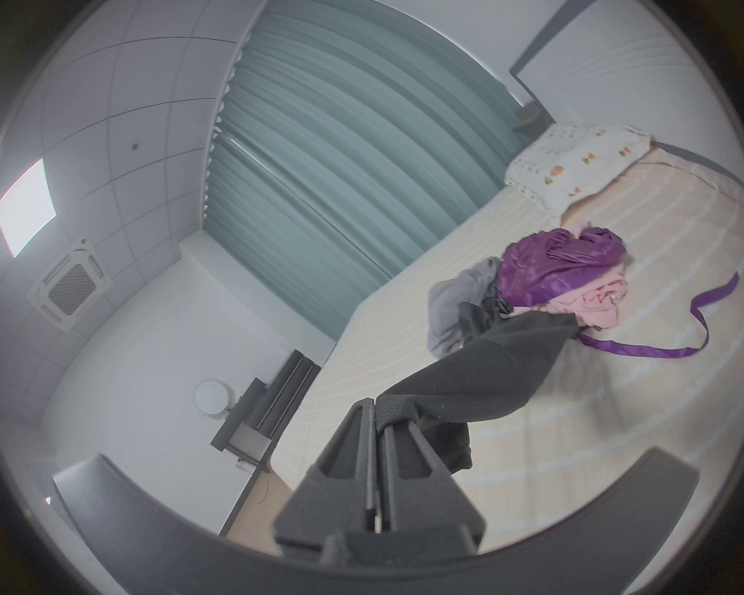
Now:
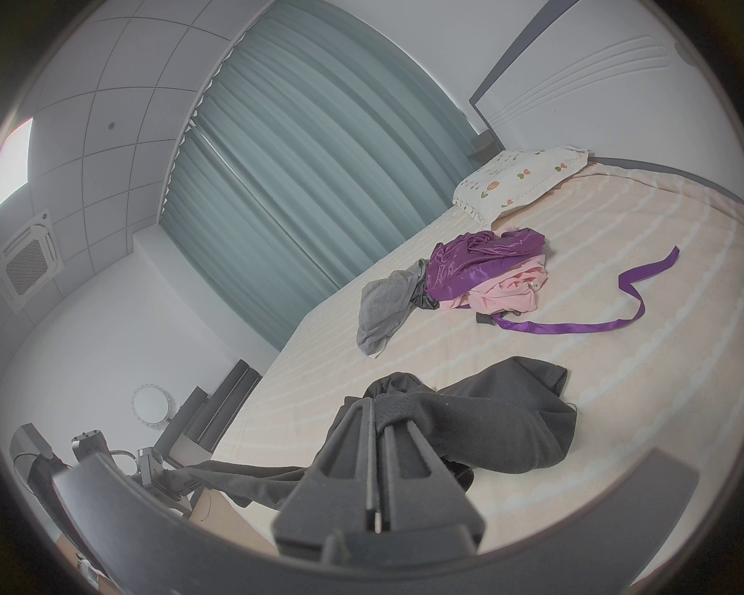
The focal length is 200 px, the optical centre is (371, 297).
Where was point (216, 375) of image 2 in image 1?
[273, 365]
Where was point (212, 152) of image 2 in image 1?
[244, 155]
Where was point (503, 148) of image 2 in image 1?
[553, 121]
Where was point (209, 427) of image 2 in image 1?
[268, 414]
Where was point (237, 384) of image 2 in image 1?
[293, 373]
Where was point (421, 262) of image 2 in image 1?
[491, 260]
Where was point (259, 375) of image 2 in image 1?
[316, 365]
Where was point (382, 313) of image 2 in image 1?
[453, 317]
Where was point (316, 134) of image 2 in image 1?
[349, 123]
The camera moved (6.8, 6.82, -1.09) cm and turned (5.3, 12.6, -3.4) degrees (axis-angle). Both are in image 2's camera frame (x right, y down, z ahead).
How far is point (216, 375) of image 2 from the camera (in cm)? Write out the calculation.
In image 1: (273, 365)
Lens distortion: too large to triangulate
Depth ≈ 217.7 cm
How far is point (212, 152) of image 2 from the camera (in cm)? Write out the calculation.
In image 1: (244, 155)
Lens distortion: too large to triangulate
Depth ≈ 137.6 cm
